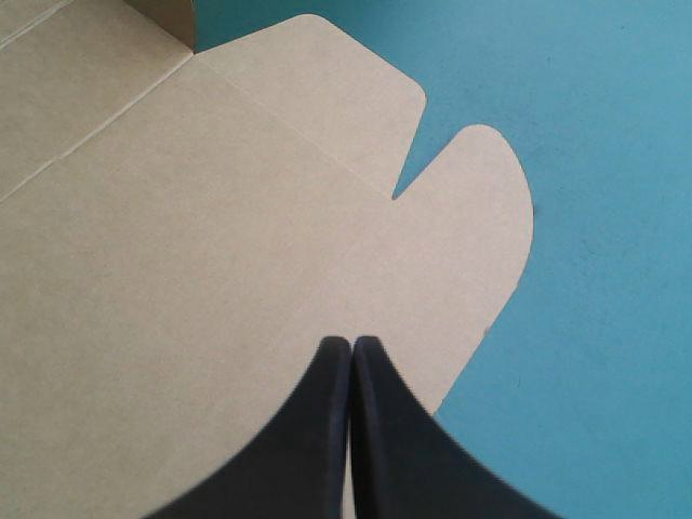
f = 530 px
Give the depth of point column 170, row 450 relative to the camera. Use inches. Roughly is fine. 11 in.
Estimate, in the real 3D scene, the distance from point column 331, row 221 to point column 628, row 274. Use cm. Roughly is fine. 21 cm.
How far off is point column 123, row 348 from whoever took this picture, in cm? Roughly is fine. 30 cm.
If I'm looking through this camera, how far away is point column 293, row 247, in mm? 341 mm.
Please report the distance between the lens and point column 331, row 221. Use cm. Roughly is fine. 35 cm.
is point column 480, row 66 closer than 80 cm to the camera Yes.
